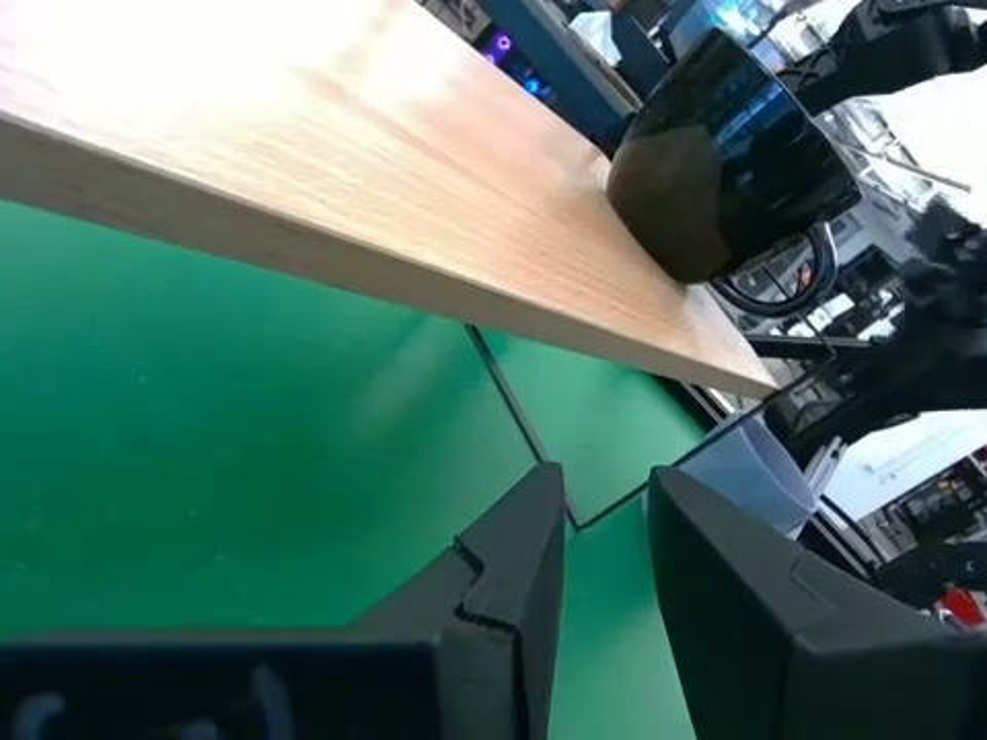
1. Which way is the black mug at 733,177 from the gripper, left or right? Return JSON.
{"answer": "right"}
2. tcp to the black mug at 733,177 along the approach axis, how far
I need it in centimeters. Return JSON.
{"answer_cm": 21.0}
